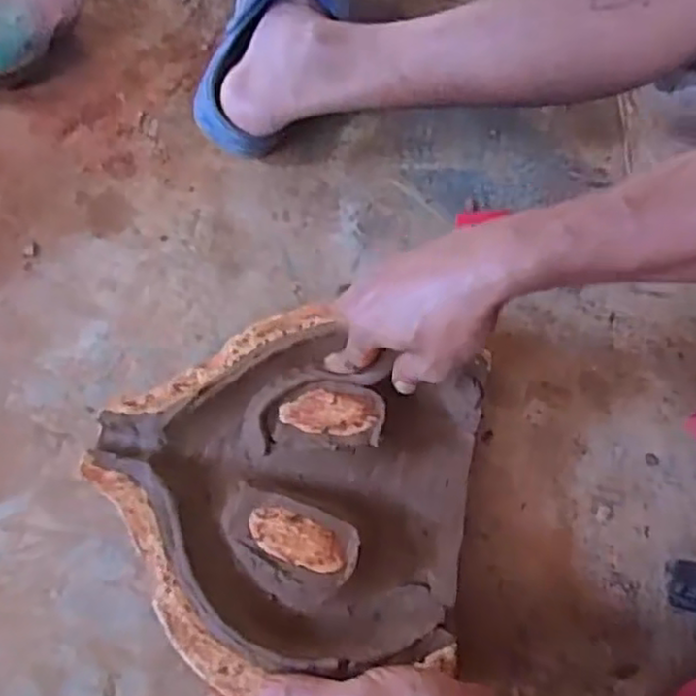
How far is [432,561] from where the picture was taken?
444 millimetres

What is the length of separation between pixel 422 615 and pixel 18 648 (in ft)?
0.878

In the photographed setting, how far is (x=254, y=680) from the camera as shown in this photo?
15.27 inches

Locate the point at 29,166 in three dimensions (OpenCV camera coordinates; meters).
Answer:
(-0.291, -0.165, 0.645)

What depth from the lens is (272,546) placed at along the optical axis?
433mm

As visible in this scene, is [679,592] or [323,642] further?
[679,592]

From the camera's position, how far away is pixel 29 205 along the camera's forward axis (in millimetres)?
628

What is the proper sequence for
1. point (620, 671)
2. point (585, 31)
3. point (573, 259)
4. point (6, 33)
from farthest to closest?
point (6, 33), point (585, 31), point (620, 671), point (573, 259)

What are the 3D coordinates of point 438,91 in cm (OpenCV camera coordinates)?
(7.4, -20.6, 55.8)

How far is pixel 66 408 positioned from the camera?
0.532m

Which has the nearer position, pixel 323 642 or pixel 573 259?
pixel 573 259

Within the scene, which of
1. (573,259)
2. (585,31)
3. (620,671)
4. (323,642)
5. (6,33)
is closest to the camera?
(573,259)

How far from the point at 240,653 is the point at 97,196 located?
42.3 centimetres

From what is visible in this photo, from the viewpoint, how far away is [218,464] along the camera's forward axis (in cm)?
47.8

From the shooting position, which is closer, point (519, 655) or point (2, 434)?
point (519, 655)

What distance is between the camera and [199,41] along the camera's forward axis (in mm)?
723

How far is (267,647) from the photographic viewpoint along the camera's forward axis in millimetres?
400

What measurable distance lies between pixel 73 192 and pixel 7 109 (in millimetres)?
120

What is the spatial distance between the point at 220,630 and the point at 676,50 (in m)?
0.518

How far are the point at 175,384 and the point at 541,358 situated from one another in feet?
0.967

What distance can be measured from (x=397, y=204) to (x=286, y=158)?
0.374 feet

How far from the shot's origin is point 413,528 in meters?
0.454

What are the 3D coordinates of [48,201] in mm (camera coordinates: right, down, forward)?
(-269, -130, 630)
